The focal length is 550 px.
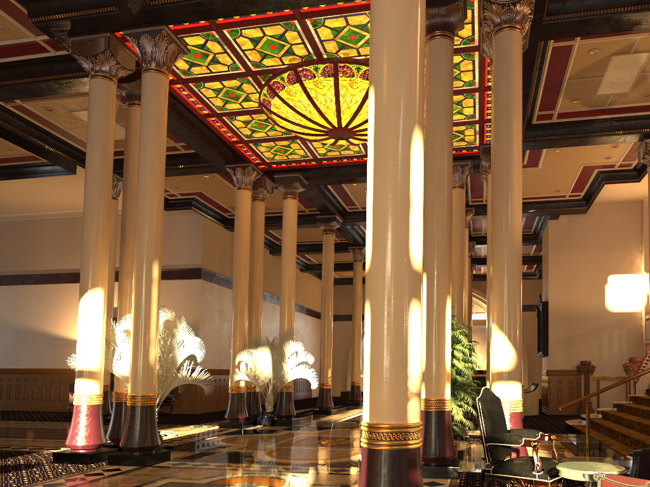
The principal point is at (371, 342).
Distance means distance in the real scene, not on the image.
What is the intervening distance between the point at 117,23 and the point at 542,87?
676 cm

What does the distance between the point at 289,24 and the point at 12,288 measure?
14522mm

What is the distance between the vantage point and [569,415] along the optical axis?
53.7ft

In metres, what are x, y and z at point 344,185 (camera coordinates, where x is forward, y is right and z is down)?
(14.64, -0.70, -4.15)

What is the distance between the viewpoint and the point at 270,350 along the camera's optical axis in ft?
40.9

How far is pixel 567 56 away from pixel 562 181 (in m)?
5.91

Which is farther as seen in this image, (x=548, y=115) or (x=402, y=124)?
(x=548, y=115)

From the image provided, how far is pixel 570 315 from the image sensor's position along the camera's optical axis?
16.5 m

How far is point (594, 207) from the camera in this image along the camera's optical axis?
653 inches

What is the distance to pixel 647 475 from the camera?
4.24 metres

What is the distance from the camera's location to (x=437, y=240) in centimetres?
662

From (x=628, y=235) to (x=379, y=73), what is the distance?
15.2 m

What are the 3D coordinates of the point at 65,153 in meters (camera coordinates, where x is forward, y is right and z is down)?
(12.04, -6.68, -4.10)

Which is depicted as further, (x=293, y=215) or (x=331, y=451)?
(x=293, y=215)

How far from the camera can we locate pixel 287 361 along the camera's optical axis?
1240cm

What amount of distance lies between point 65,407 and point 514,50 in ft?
53.2

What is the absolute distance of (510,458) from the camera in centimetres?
523

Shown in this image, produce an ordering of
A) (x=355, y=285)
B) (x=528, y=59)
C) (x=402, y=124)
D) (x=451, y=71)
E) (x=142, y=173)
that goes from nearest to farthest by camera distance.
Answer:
(x=402, y=124) → (x=451, y=71) → (x=142, y=173) → (x=528, y=59) → (x=355, y=285)

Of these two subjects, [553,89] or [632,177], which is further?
[632,177]

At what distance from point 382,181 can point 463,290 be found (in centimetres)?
913

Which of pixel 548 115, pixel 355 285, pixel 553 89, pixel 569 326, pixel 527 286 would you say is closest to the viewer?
pixel 553 89

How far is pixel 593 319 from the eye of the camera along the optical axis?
16.4m

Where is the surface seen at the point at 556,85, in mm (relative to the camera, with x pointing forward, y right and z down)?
(9539, 3186, -4437)
